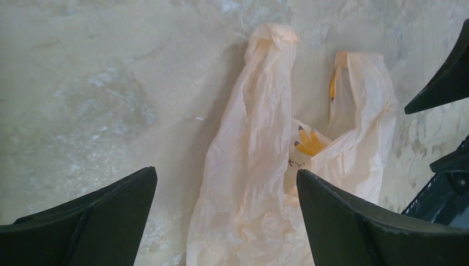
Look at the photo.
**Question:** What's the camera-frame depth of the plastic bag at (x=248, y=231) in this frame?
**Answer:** It's roughly 26.0 cm from the lens.

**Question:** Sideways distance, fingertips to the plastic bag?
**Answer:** Best guess: 1.9 cm to the right.

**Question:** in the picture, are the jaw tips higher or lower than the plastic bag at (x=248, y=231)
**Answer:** In the picture, the jaw tips appear higher than the plastic bag at (x=248, y=231).

